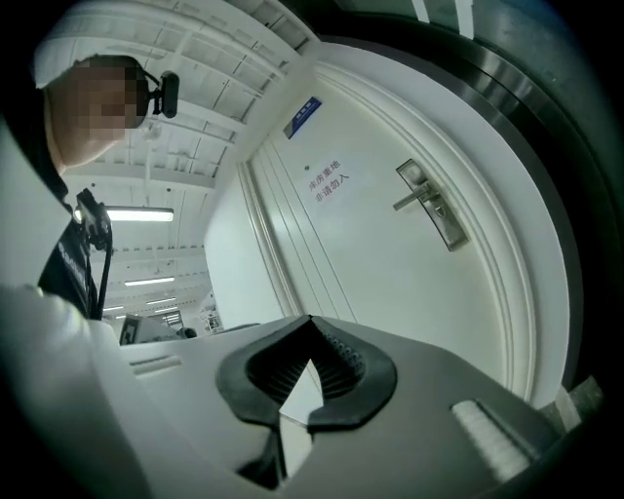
Estimate the camera's range to the blue plaque seen at [304, 116]. about 709 mm
Work out how far the red-lettered notice seen at [323, 181] is from the camera's viewpoint. about 656 mm
Order the point at [431, 247] and the point at [338, 258] by distance to the camera: which is closest? the point at [431, 247]
How far is the point at [267, 210] from me, looking through this camera? about 908 mm
How much distance separates the camera from the point at [383, 184]? about 496 mm
Which is closer to where the photo was taken from, the point at [241, 208] or the point at [320, 209]? the point at [320, 209]
